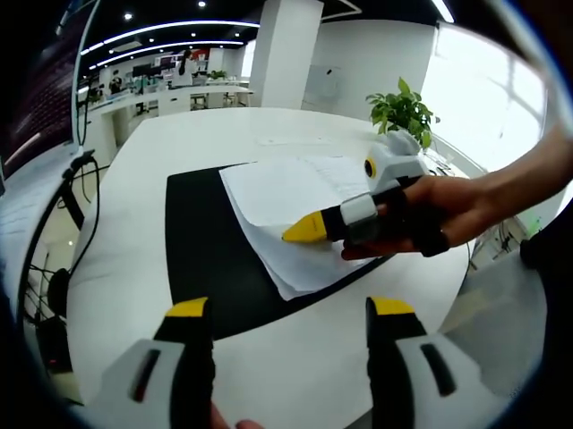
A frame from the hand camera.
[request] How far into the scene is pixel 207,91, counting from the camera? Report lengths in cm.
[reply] 177.0 centimetres.
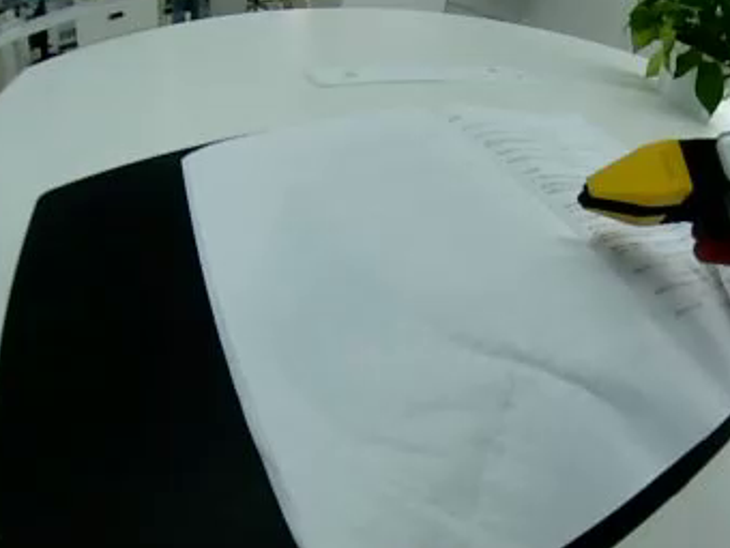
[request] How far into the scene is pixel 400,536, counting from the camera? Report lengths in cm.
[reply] 11.5 centimetres.
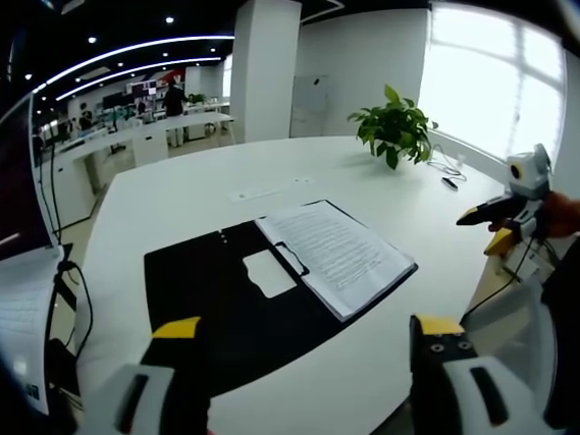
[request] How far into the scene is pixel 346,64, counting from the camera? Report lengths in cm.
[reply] 247.8 centimetres.
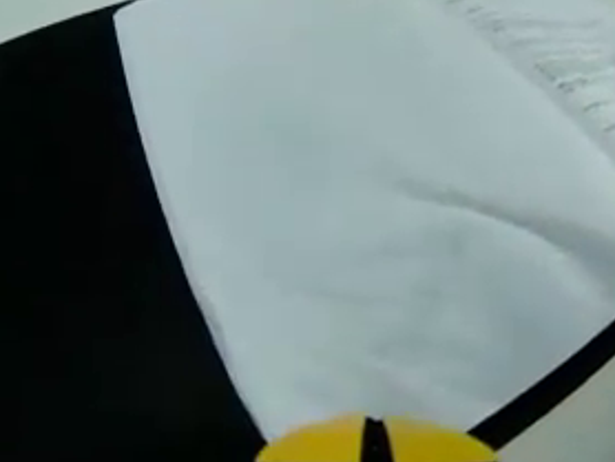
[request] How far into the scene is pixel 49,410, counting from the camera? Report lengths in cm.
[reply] 12.4 centimetres.
